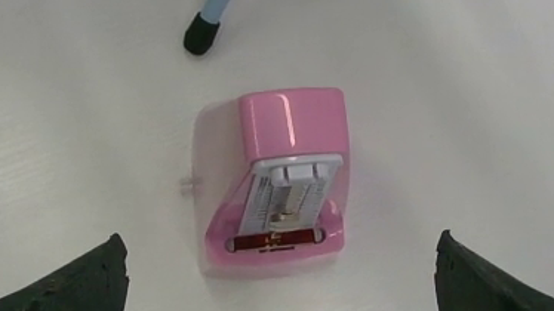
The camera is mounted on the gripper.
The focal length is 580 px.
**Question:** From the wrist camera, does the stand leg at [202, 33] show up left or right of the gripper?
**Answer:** Left.

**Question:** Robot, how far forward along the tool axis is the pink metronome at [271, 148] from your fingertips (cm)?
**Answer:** 5.9cm.

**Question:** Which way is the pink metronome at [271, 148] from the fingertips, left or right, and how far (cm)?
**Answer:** Left: 0.5cm.

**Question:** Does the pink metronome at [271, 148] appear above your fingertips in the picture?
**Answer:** Yes.

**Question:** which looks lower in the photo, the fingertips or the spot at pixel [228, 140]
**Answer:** The fingertips.

